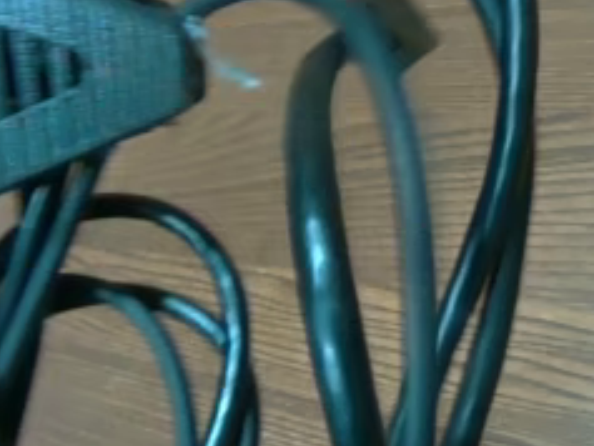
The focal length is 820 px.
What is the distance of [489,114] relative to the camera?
0.481 meters

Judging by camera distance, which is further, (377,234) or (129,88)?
(377,234)

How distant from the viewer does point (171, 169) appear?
613 millimetres

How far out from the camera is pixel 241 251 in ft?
1.723

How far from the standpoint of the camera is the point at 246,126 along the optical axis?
59.4cm

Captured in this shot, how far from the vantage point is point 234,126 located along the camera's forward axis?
0.601m

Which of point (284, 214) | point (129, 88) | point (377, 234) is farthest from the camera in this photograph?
point (284, 214)

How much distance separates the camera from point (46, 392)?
1.795ft

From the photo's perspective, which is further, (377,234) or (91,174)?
(377,234)

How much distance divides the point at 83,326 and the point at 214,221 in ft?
0.361

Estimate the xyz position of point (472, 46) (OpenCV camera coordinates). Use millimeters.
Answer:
(115, -115, 520)

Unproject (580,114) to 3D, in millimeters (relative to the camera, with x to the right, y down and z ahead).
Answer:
(161, -62, 445)

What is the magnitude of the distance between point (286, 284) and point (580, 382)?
0.625ft

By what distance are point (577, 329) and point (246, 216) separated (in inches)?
9.46

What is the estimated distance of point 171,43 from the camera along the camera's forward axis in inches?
5.11

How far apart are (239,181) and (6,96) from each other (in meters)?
0.431

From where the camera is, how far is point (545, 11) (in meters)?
0.503

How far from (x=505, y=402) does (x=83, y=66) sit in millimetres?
299

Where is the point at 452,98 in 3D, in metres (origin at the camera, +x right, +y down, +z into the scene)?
(0.098, -0.078, 0.503)

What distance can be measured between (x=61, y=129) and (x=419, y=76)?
1.390 ft

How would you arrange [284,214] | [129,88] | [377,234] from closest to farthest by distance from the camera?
[129,88] < [377,234] < [284,214]

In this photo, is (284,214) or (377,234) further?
(284,214)

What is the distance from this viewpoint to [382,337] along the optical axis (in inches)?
17.04
